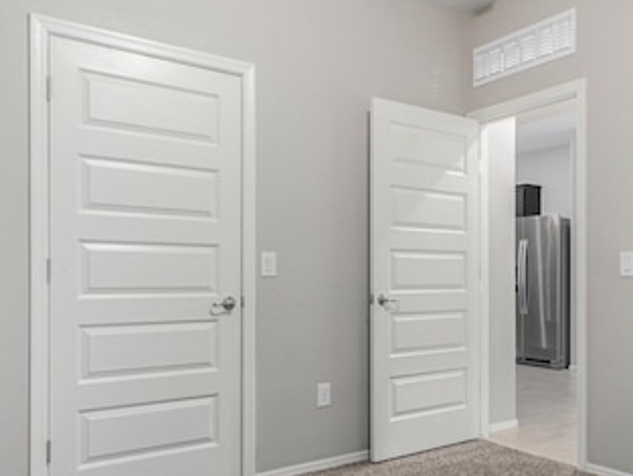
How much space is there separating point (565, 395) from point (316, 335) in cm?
287

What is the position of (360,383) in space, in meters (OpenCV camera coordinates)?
(0.26, 0.83, 3.51)

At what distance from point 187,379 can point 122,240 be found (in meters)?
0.70

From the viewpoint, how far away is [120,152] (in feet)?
9.72

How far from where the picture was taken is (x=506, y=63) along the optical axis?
3.68m

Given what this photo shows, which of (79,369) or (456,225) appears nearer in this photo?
(79,369)

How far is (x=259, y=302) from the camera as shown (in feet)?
10.6

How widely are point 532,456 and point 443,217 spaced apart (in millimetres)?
1491

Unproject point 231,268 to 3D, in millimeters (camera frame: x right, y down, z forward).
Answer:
(-390, 155, 3177)

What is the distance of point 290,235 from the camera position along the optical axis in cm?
334

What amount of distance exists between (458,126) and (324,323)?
4.78 ft

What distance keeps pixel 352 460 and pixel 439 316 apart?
0.96 meters

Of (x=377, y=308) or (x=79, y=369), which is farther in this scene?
(x=377, y=308)

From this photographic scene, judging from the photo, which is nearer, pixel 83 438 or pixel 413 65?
pixel 83 438

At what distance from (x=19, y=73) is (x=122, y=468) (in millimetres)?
1685

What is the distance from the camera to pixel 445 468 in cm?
321

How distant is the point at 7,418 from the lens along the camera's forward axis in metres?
2.69

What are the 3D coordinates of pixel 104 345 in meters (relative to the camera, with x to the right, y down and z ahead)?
(-0.88, 0.47, 2.89)

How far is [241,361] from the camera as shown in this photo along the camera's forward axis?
10.4 ft

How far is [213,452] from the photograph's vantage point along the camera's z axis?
3.09 metres

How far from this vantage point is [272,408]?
323 centimetres
